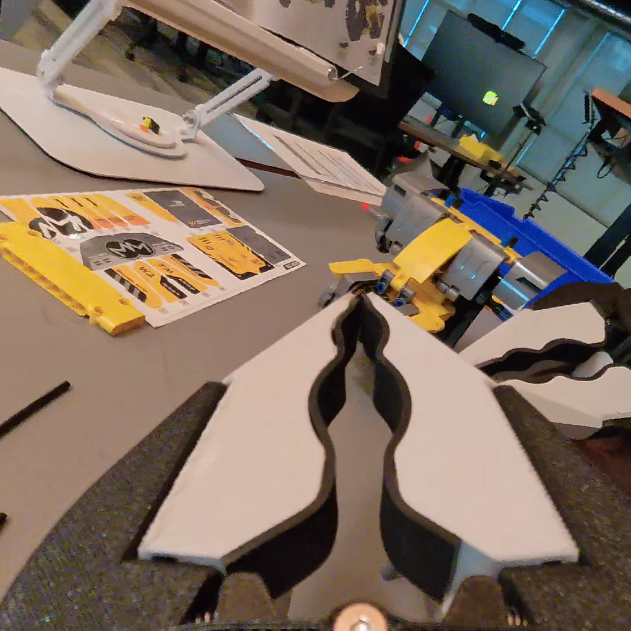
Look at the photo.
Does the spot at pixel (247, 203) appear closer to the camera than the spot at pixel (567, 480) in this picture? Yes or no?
no

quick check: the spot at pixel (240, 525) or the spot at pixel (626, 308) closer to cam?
the spot at pixel (240, 525)

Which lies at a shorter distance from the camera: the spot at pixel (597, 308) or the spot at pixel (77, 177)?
the spot at pixel (597, 308)

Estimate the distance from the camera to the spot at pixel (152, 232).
34.9 cm

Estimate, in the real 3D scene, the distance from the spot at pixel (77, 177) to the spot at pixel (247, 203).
15.8 cm

